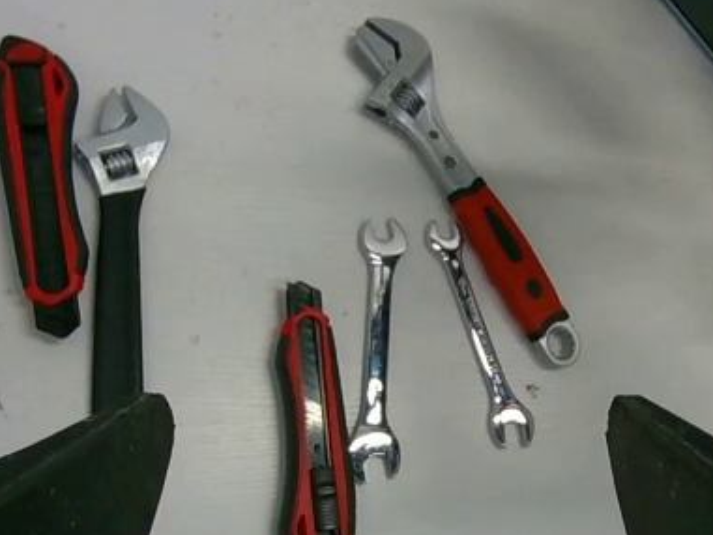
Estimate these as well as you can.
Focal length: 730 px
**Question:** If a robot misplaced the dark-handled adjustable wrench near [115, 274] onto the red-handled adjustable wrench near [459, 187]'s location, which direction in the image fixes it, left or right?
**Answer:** Left.

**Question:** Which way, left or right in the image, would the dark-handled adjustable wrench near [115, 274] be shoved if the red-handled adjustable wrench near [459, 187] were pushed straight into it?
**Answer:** Left.

